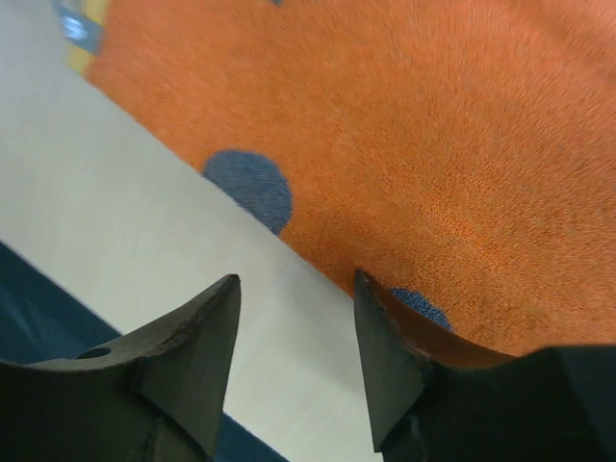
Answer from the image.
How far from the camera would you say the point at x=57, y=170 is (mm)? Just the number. 197
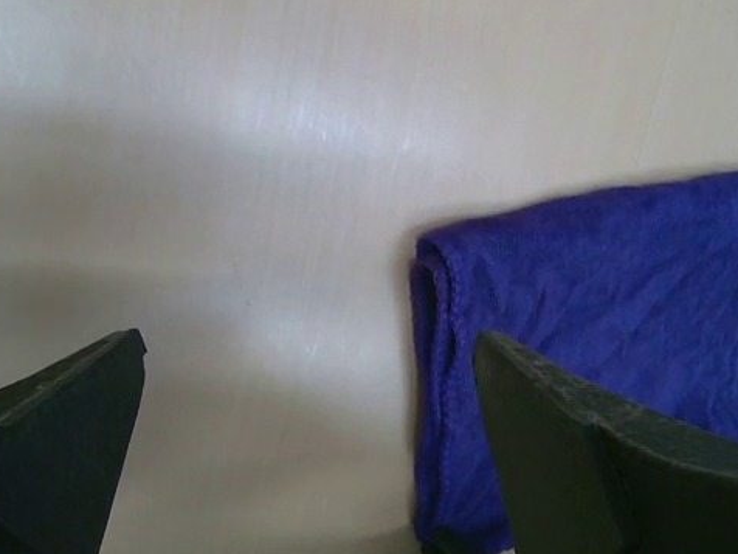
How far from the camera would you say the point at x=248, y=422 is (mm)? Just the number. 221
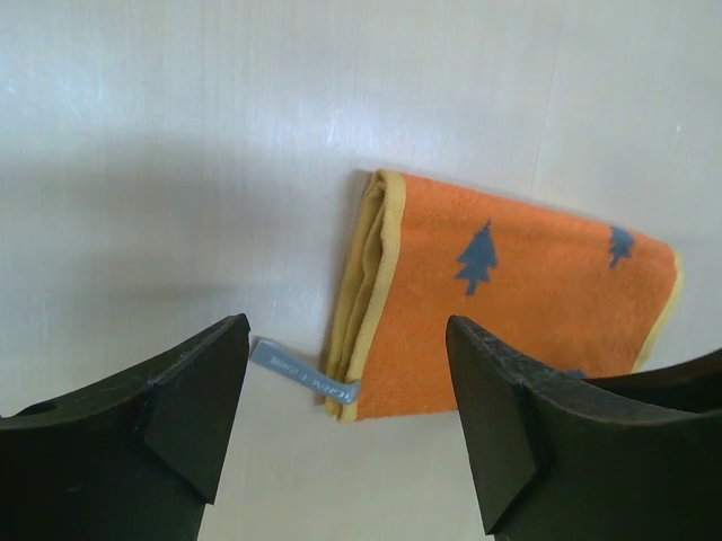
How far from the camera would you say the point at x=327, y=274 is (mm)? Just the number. 214
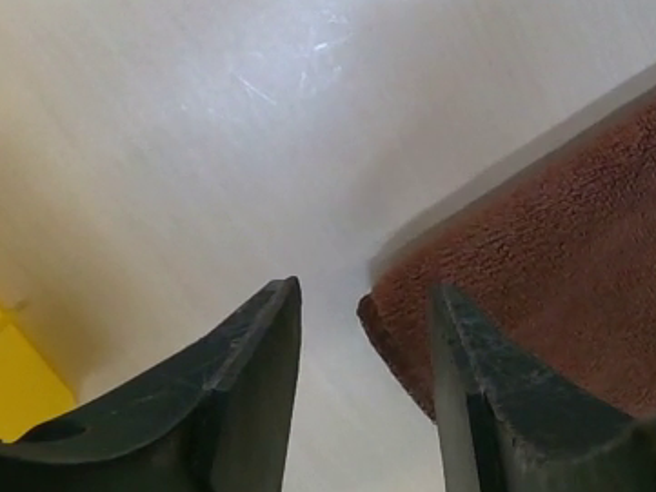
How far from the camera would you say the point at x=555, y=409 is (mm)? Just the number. 78
